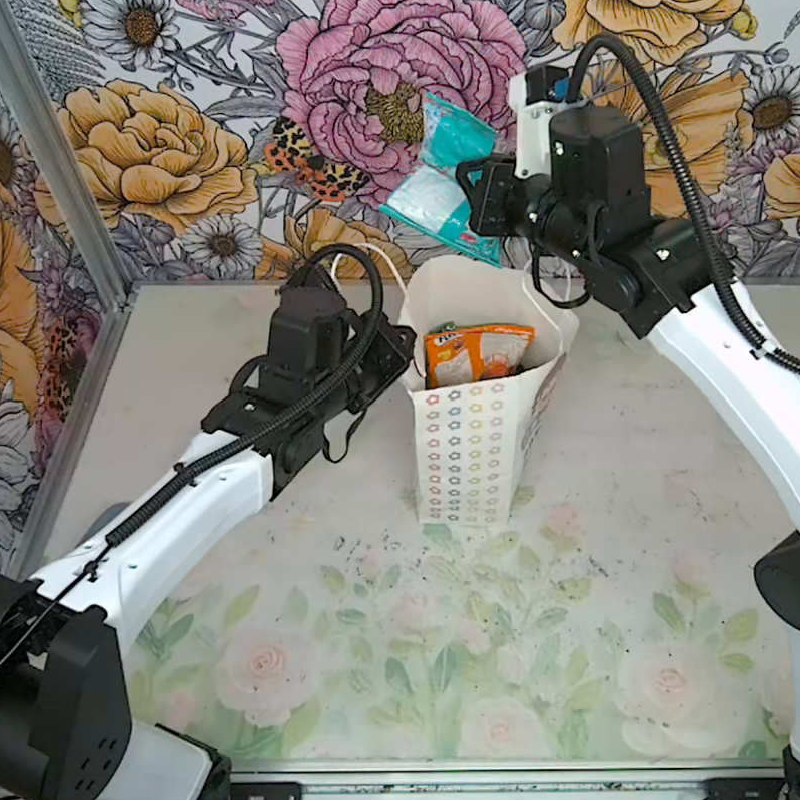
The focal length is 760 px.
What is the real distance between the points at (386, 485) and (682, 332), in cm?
55.8
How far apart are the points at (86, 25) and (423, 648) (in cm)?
85.9
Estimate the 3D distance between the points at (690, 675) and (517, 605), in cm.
20.6
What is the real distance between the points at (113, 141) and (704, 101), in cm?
81.7
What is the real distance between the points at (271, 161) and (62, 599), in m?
0.782
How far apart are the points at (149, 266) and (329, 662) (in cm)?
73.0
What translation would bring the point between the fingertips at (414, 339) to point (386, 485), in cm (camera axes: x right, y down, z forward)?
-4.3, 18.8, 16.1
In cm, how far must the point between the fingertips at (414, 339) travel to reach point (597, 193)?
33.0
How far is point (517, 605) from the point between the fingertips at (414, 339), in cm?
34.2
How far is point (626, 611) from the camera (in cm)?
90.1
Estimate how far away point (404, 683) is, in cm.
84.5
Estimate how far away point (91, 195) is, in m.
1.136
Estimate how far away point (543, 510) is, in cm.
97.9
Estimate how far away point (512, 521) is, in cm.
96.7
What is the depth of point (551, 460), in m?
1.033
